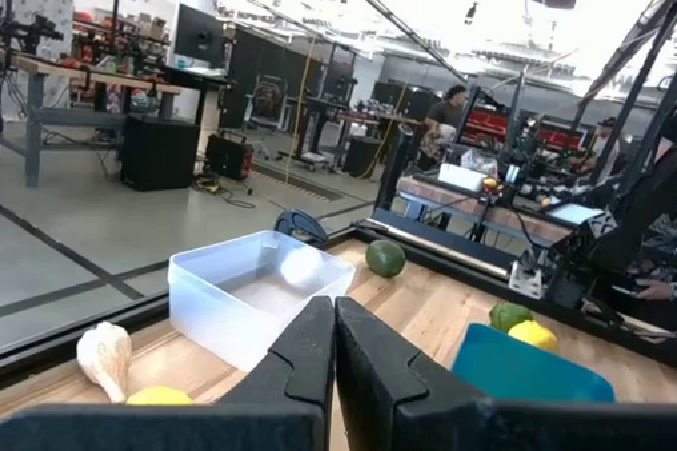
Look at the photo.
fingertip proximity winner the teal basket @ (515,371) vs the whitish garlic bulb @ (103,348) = the whitish garlic bulb
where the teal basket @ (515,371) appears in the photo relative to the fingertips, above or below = below
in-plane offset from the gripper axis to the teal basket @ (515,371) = right 8.0 inches, down 8.1 inches
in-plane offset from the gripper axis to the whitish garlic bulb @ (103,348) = left 6.1 inches, down 5.0 inches
